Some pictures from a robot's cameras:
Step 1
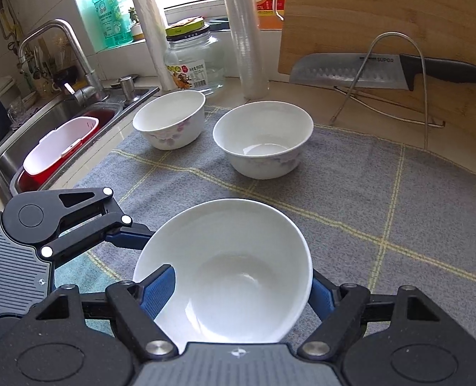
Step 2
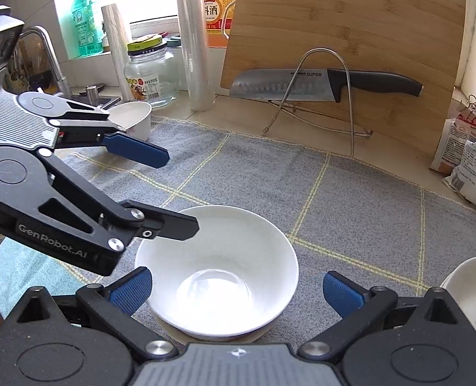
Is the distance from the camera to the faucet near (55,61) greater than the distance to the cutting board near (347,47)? Yes
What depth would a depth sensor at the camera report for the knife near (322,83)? 13.3 inches
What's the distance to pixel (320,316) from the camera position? 8.3 inches
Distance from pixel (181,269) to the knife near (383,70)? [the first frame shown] 13.0 inches
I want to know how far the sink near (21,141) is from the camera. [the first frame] 29.3 inches
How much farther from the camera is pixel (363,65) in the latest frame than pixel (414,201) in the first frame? 2.2 inches
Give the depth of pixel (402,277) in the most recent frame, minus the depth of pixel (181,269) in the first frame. 2.6 inches
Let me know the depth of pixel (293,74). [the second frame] 13.8 inches
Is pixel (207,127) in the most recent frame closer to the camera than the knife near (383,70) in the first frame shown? No
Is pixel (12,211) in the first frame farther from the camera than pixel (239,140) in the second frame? No
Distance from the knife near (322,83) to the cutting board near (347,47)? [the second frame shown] 2.7 inches
